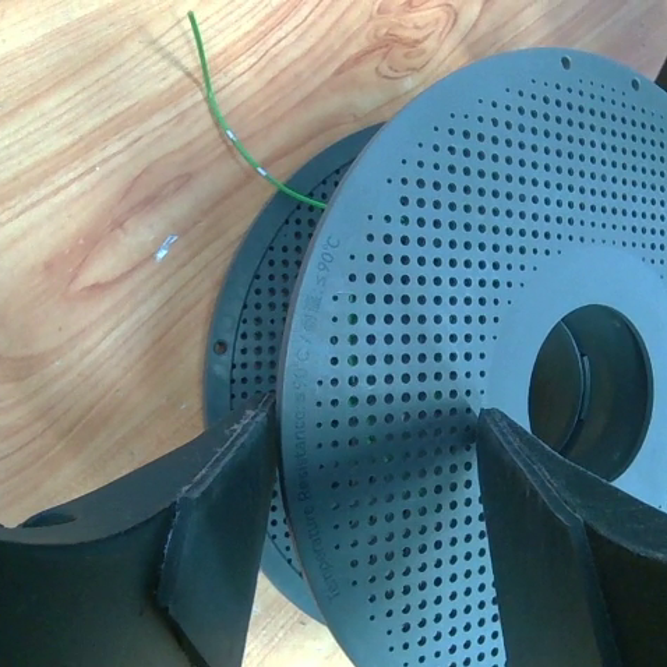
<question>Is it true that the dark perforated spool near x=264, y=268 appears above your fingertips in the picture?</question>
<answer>yes</answer>
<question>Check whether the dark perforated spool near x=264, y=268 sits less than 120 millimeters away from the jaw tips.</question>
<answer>yes</answer>
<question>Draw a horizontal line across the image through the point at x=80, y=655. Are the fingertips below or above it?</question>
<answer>above</answer>
